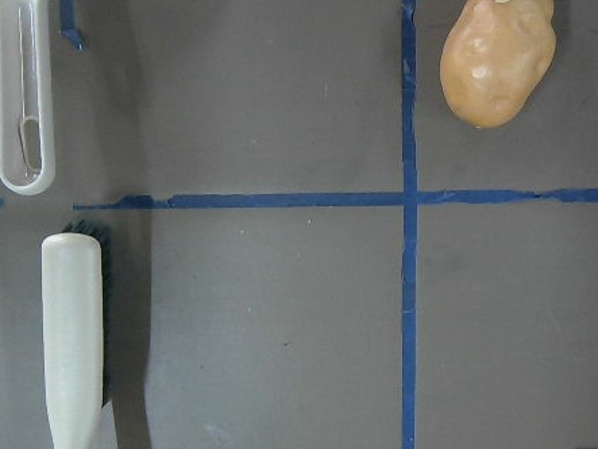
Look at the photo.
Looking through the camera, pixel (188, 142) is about 46 centimetres away.
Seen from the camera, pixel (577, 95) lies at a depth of 44 centimetres.
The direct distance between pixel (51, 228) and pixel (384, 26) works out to 28 centimetres.
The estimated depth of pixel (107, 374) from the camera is 49 centimetres.
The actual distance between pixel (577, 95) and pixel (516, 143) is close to 5 centimetres.
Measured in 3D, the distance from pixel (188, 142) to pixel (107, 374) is 19 centimetres.
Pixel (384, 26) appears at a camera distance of 44 centimetres.
